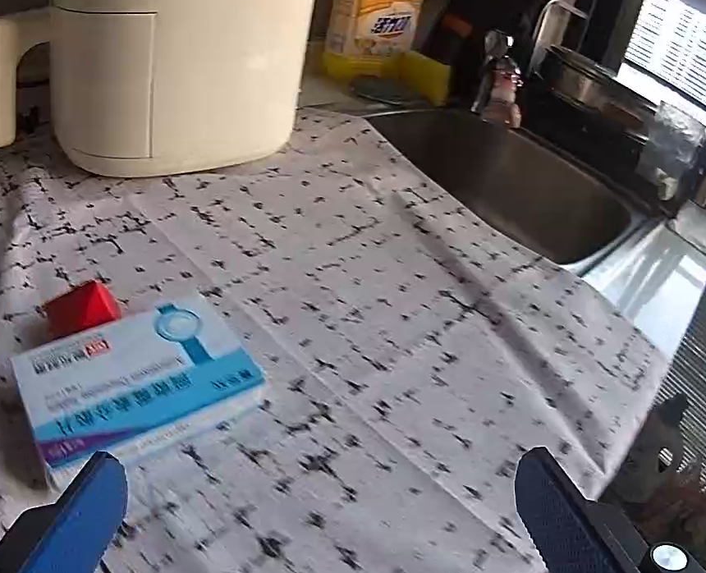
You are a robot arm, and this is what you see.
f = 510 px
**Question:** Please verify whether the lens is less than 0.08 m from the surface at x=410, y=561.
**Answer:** No

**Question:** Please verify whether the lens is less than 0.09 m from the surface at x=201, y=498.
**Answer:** No

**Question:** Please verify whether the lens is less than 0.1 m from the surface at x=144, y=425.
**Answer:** No

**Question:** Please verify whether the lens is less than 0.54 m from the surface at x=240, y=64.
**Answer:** Yes

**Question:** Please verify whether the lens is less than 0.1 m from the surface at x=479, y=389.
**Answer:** No

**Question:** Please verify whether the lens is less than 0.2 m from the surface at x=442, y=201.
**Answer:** No

